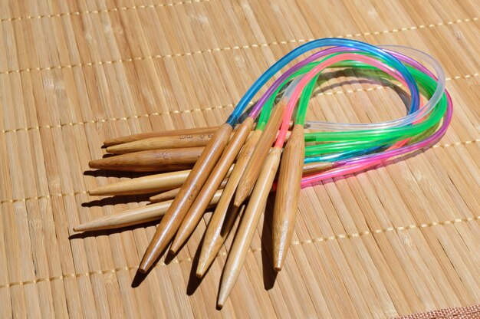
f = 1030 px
1. Tell me which of the bamboo knitting needle near x=248, y=225 and the surface at x=363, y=22 sits nearer to the lens.
bamboo knitting needle near x=248, y=225
2. Estimate the distance between the camera and the surface at x=183, y=68. (Unit: centimetres) Digits only.
72.9
3. distance camera the surface at x=132, y=88
(Unit: centimetres) Digits only.
71.4
4. What's the depth to the surface at x=10, y=192? (Unit: centimetres) Digits only.
64.6
